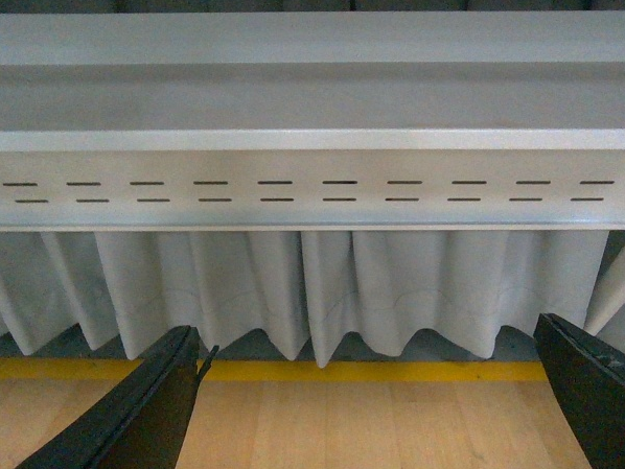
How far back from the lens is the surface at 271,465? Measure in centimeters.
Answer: 66.5 centimeters.
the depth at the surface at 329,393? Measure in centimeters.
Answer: That's 78.1 centimeters.
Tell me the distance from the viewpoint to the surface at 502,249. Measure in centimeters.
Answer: 72.5 centimeters.
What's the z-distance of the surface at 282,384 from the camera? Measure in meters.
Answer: I'd estimate 0.797 meters.
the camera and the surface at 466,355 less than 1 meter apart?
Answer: Yes
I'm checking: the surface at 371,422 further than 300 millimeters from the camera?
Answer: Yes
